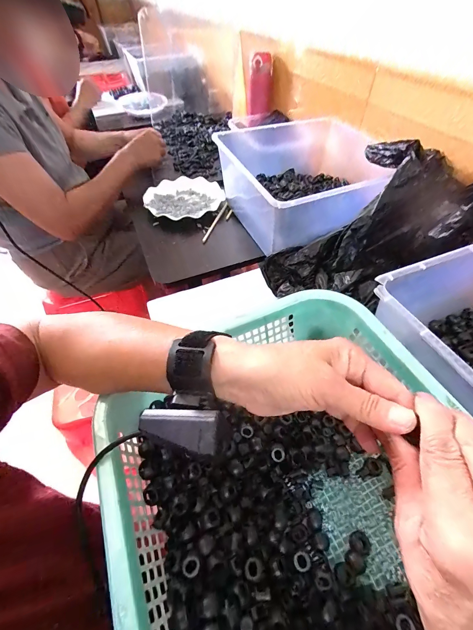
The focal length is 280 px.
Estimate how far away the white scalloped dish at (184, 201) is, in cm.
67.9
